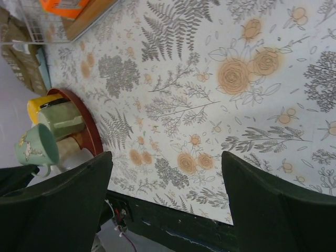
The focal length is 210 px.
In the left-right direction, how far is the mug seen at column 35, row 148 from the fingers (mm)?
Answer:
Left by 257 mm.
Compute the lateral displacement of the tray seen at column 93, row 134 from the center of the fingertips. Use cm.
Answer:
Left by 19.0 cm.
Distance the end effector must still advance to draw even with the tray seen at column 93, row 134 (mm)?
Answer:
245 mm.
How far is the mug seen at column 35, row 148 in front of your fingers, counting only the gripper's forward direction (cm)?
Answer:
14.4 cm.
